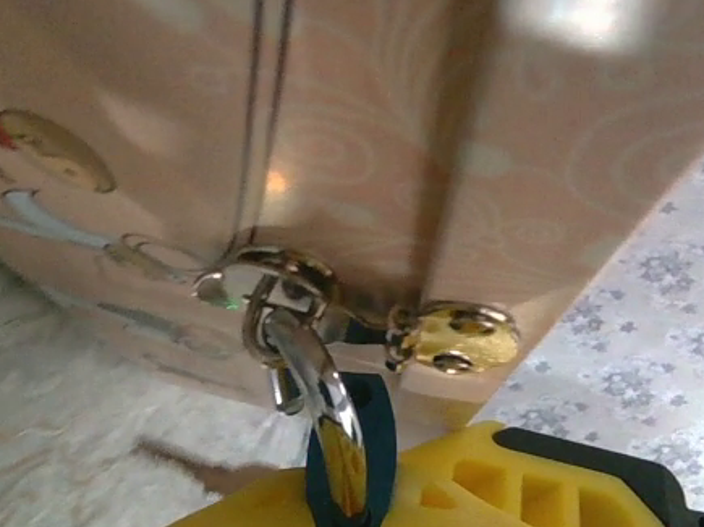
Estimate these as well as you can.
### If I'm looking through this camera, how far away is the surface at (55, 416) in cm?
14.7 cm

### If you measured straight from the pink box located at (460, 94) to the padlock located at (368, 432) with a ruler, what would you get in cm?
4.8 cm

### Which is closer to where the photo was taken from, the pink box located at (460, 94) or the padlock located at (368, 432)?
The pink box

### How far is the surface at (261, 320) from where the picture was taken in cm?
8.0 cm

